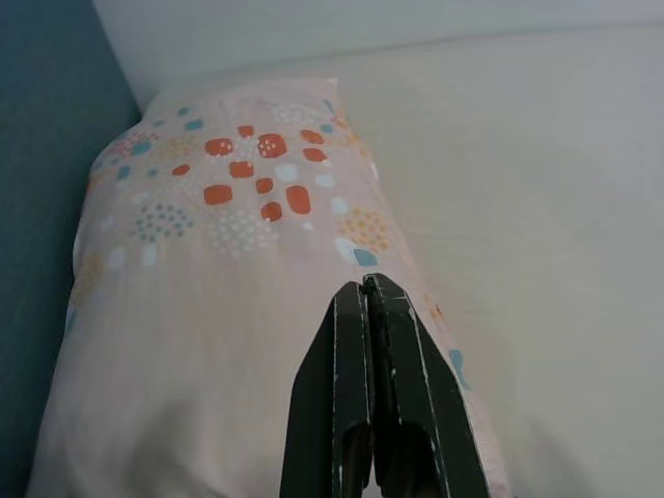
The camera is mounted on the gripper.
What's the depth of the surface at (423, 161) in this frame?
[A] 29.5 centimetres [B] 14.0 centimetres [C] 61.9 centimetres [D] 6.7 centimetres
C
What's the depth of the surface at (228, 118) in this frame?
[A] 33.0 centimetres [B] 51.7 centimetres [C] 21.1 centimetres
B
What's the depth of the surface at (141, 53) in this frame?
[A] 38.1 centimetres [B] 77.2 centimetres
B
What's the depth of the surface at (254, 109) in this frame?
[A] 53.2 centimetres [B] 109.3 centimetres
A
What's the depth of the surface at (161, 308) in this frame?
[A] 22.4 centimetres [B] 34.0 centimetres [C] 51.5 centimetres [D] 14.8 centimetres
B
